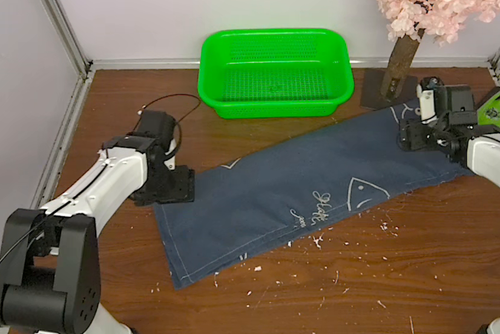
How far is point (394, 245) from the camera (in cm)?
91.1
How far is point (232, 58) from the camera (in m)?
1.22
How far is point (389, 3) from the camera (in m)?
0.92
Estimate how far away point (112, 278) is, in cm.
86.7
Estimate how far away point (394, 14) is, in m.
0.90
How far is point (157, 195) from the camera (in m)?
0.81
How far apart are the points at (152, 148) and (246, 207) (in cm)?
34.1
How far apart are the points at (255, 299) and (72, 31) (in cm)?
82.8
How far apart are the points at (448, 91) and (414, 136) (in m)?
0.16
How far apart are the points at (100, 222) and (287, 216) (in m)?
0.48
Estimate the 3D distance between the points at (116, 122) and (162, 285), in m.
0.45
